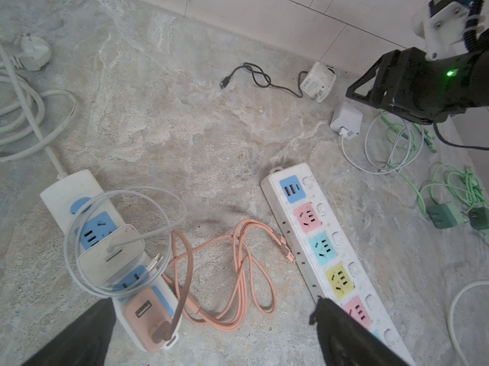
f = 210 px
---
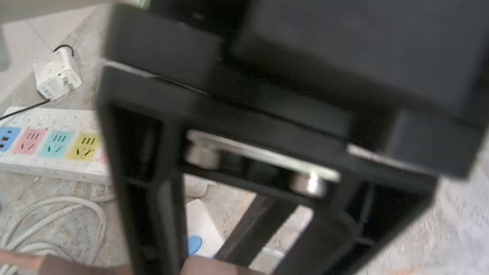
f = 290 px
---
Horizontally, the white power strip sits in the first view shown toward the right.
